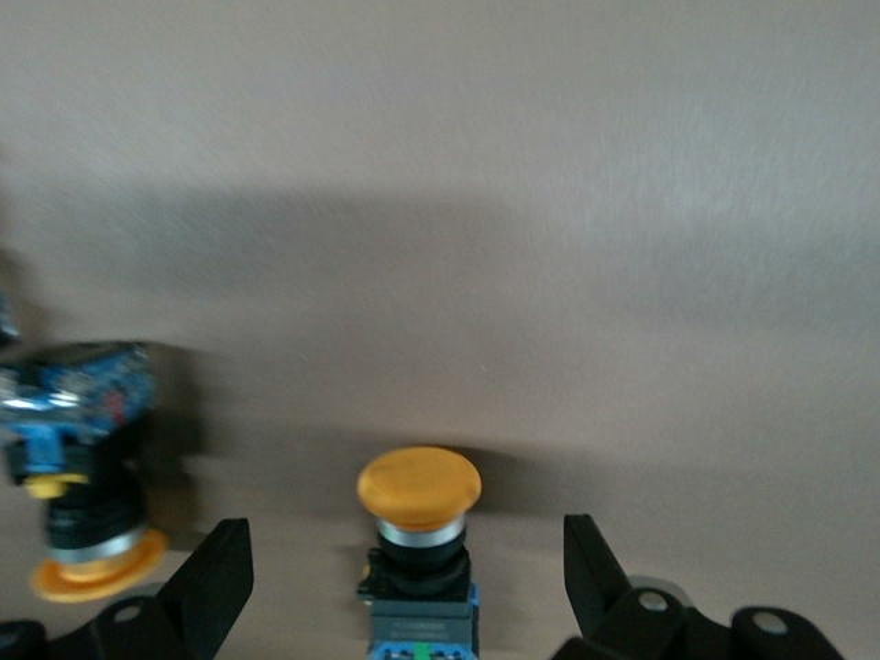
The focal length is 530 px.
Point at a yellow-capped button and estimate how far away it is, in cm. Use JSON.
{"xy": [417, 488], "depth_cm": 16.1}
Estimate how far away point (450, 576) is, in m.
0.16
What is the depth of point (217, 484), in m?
0.19
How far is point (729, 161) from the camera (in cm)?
15.7
